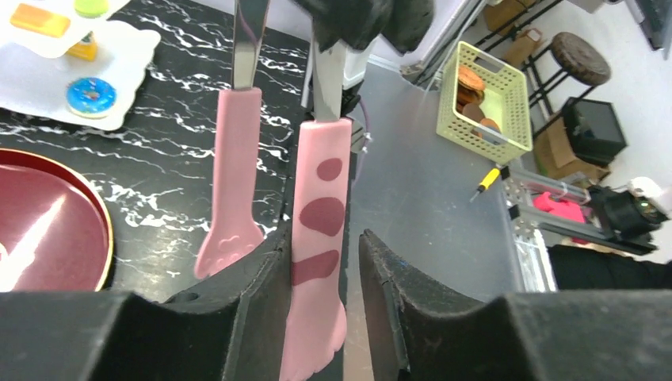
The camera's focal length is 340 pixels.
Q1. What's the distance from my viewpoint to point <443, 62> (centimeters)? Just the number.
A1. 83.2

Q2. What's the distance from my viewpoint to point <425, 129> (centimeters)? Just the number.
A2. 80.9

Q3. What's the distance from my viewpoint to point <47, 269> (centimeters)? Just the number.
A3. 42.1

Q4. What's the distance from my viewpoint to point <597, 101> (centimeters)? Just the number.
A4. 213.9

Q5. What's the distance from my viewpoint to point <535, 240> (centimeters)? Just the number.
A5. 76.2

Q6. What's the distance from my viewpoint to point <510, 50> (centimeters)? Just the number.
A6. 246.3

